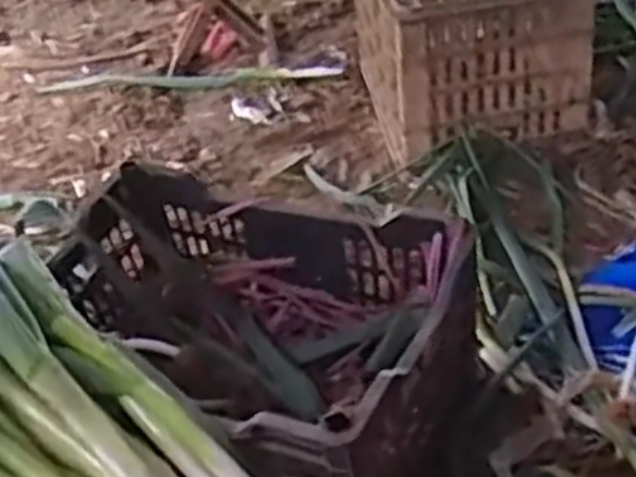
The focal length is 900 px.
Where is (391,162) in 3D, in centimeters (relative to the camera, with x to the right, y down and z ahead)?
(13.0, -13.5, 158.2)

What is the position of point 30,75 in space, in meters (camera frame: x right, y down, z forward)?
(-0.640, -0.364, 2.045)

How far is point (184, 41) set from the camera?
2.017 m

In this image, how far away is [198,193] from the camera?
1.084m

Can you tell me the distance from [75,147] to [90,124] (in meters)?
0.069

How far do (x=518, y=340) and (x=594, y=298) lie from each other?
13.7 cm

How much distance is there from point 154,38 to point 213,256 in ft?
3.584

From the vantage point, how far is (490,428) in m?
1.040

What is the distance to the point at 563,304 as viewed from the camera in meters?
1.205

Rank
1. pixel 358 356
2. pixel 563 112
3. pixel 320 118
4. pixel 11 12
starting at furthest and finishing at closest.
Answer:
1. pixel 11 12
2. pixel 320 118
3. pixel 563 112
4. pixel 358 356

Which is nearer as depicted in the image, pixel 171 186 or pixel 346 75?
pixel 171 186

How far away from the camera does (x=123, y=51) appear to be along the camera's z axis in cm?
204.1

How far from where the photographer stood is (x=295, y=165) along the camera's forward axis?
5.208 feet

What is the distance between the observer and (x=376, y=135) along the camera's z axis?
163.6 cm

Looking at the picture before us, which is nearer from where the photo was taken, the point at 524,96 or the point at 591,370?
the point at 591,370

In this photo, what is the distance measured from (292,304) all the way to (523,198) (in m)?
0.444

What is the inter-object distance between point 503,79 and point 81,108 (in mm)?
866

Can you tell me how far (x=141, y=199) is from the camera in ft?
3.563

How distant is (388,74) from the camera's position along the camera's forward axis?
58.02 inches

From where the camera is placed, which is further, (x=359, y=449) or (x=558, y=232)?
(x=558, y=232)

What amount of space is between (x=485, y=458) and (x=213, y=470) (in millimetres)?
360

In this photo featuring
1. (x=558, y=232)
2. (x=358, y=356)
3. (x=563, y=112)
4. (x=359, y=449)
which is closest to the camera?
(x=359, y=449)

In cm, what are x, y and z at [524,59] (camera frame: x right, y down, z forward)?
(33.0, -28.7, 142.5)
